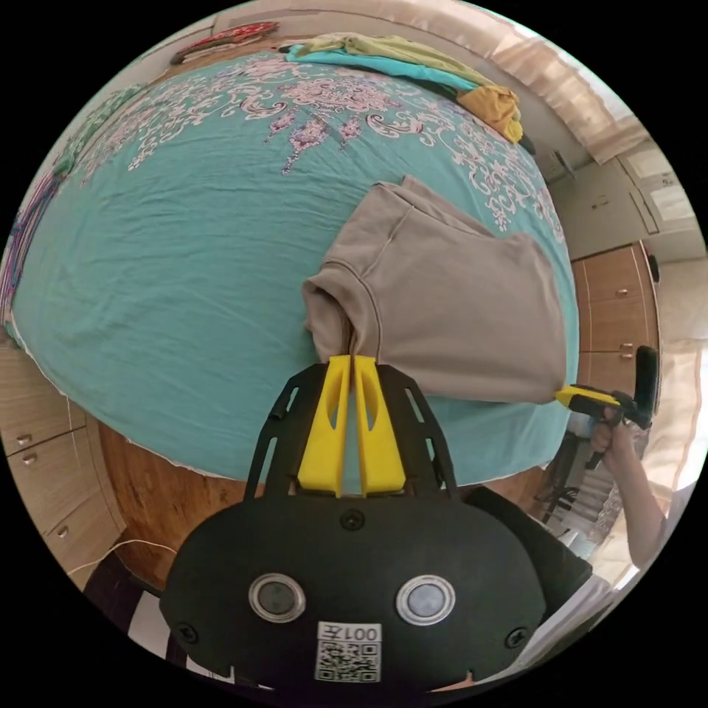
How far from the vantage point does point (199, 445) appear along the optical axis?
0.547 feet

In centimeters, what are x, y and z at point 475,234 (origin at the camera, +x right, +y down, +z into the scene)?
(17.0, -17.9, 24.0)

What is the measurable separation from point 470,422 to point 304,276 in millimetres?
255

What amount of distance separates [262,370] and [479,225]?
0.353 metres

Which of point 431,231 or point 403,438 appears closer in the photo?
point 403,438

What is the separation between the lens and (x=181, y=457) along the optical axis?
6.44 inches

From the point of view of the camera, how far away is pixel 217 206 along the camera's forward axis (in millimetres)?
173

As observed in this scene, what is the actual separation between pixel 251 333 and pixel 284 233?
11.1 cm

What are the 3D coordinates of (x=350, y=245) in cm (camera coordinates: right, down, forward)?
(-0.7, -11.6, 19.4)

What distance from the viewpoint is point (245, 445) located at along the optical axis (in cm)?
17.6

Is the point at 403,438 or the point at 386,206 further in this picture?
the point at 386,206

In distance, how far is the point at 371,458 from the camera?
2.73 inches

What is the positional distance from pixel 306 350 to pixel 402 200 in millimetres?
216

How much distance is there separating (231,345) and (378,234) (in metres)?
0.191

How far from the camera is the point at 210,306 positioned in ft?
0.566

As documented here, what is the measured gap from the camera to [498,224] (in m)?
0.259

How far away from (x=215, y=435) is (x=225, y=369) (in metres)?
0.068

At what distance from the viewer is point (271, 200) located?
0.185m

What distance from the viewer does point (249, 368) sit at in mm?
179

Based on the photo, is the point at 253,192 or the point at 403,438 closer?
the point at 403,438

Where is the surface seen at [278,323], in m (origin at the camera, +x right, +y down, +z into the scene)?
(-0.074, -0.034, 0.186)
